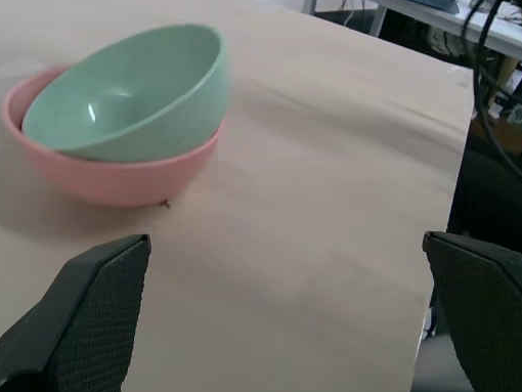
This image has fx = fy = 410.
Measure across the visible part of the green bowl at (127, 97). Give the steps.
Actual size: about 12.8 cm
Edge pixels: (26, 112), (227, 83)
Apparent size = sqrt((227 - 26)^2 + (112 - 83)^2) = 203 px
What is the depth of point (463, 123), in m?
0.481
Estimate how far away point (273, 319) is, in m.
0.222
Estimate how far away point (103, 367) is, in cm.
7.2
